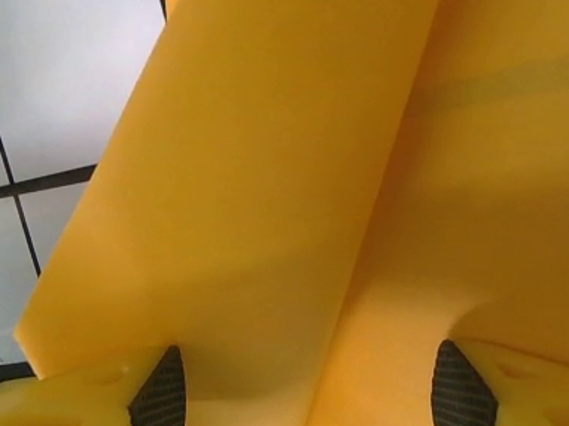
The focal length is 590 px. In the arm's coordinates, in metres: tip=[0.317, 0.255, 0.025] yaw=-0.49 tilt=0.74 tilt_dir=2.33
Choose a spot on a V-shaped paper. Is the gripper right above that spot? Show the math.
V-shaped paper: pixel (493, 90)
Spot straight below the gripper: (362, 337)
Gap right in the image ≈ 0.021 m
Gap up in the image ≈ 0.045 m
Image right, in the arm's axes = (cos(yaw), sin(yaw)) = (cos(-0.49), sin(-0.49)) = (0.882, -0.471)
Image up, in the arm's axes = (-sin(yaw), cos(yaw)) = (0.471, 0.882)
Move = gap right × image right + gap up × image up = 0.021 × (0.882, -0.471) + 0.045 × (0.471, 0.882) = (0.040, 0.030) m
New position = tip + move = (0.317, 0.255) + (0.040, 0.030) = (0.357, 0.285) m
Length of the move = √(0.040² + 0.030²) = 0.050 m
Lined up (within 0.02 m)? 0.050 ≥ 0.02, so no
